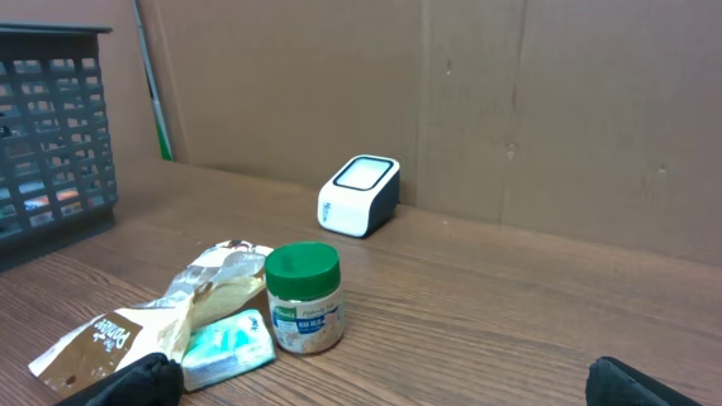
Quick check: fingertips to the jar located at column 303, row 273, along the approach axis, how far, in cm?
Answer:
The jar located at column 303, row 273: 23 cm.
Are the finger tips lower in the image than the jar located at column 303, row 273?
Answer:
Yes.
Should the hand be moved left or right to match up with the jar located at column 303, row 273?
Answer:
I'd say left.
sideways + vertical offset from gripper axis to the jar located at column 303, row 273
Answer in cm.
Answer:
Shift 8 cm left and 11 cm down.
